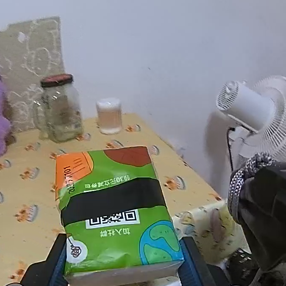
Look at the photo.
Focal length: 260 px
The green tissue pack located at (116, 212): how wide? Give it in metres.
about 0.050 metres
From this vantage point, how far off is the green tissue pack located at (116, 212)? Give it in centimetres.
about 11.6 centimetres
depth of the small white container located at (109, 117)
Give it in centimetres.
about 57.5 centimetres
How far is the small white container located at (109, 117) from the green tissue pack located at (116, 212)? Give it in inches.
about 19.0 inches
